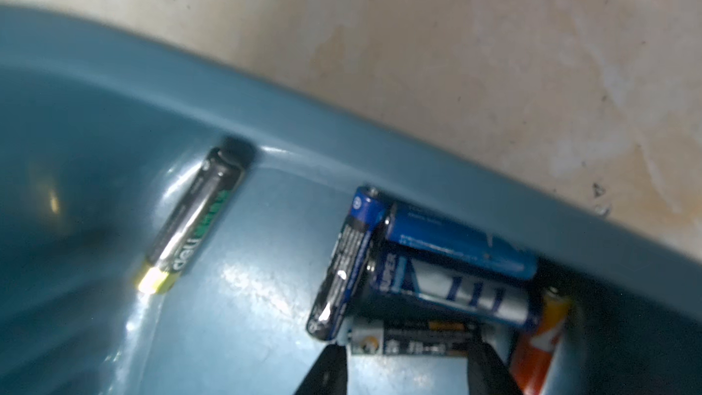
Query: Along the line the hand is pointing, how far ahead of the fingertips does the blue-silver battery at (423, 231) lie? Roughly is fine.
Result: 1 centimeter
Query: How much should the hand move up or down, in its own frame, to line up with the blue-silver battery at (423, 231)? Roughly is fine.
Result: 4 centimeters up
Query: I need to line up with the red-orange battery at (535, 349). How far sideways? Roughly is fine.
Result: 4 centimeters to the right
